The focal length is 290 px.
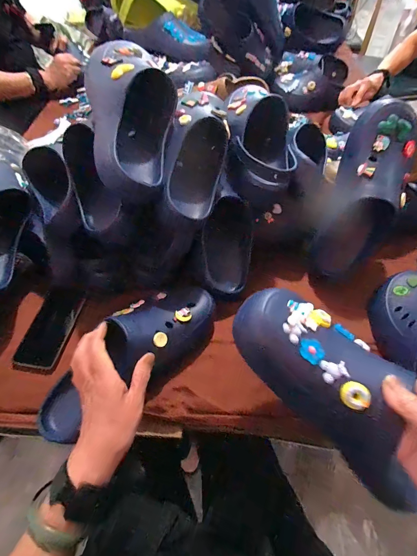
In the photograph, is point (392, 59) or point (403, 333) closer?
point (403, 333)

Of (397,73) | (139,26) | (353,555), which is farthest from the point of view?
(397,73)

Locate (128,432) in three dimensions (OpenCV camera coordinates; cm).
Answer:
(-8.8, 17.1, 32.2)

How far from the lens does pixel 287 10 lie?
0.95m

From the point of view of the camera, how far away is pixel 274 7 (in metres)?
0.88

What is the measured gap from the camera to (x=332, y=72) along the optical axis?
3.262ft

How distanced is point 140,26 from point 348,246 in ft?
2.91

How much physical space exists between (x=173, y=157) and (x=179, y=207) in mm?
70

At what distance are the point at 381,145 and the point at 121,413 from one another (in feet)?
1.75

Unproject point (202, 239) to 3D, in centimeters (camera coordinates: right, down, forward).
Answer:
(-1.1, -6.5, 49.2)

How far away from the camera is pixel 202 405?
1.480 feet

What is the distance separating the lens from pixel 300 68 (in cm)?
98.1

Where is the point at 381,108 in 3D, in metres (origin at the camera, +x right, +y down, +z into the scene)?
(0.274, -0.268, 0.460)

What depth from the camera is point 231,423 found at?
44.4 cm

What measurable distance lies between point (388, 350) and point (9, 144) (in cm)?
87.0

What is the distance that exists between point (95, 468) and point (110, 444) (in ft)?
0.08

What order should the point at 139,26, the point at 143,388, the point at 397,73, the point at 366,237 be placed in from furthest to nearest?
the point at 397,73, the point at 139,26, the point at 366,237, the point at 143,388

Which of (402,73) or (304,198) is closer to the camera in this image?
(304,198)

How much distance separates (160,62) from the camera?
32.52 inches

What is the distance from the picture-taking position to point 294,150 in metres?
0.53

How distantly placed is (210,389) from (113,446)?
185 mm

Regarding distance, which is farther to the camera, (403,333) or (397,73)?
(397,73)

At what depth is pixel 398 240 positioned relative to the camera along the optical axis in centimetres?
71.9
